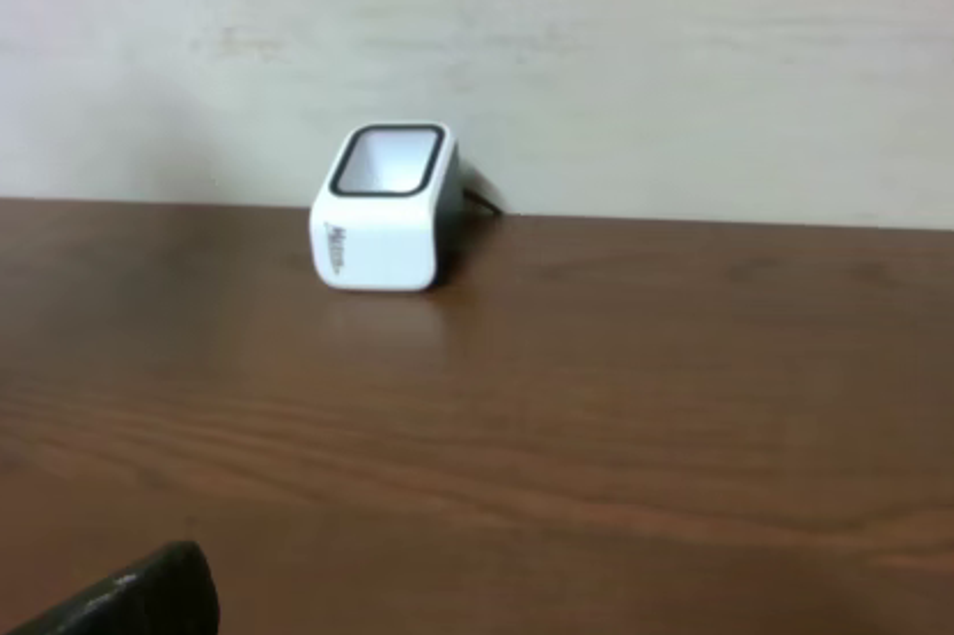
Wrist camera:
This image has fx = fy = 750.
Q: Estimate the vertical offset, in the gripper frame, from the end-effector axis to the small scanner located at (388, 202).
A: down: 5.7 cm
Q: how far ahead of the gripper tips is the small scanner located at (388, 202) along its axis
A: 40.4 cm
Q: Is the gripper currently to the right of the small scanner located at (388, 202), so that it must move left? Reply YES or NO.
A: YES
